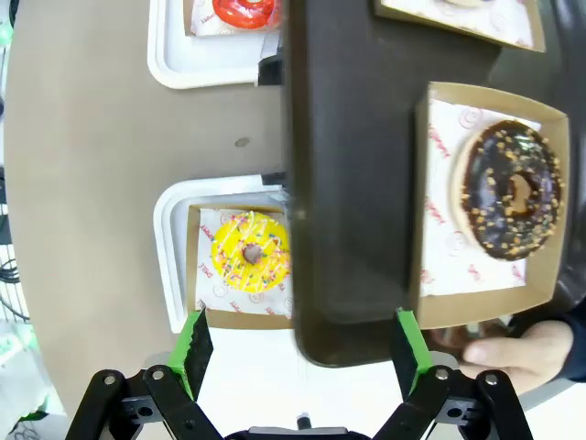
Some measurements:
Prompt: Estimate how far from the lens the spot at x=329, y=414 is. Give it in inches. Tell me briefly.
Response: The z-distance from the camera to the spot at x=329, y=414 is 17.5in.

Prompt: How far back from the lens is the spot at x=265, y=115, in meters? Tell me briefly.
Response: The spot at x=265, y=115 has a depth from the camera of 0.372m.

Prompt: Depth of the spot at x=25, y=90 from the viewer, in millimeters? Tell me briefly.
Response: From the viewpoint of this photo, the spot at x=25, y=90 is 325mm away.

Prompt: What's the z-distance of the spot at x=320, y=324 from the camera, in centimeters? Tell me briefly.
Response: The distance between the lens and the spot at x=320, y=324 is 24.3cm.

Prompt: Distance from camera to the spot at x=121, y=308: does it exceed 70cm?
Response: nope

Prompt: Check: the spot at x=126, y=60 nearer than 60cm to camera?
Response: yep

